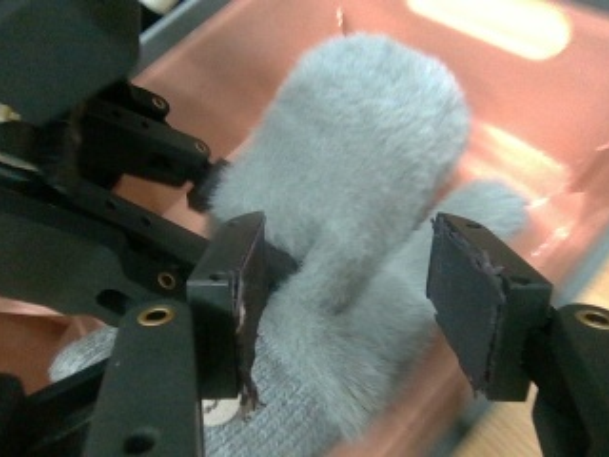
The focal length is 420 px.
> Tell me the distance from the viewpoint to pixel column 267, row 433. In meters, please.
about 0.124 meters
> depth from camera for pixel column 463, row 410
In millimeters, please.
about 79 millimeters
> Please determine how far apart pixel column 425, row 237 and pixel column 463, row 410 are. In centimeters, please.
about 8.0 centimeters
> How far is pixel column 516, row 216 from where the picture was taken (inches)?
about 5.4 inches
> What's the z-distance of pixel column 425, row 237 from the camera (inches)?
about 6.0 inches
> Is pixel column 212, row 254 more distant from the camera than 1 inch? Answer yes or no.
yes
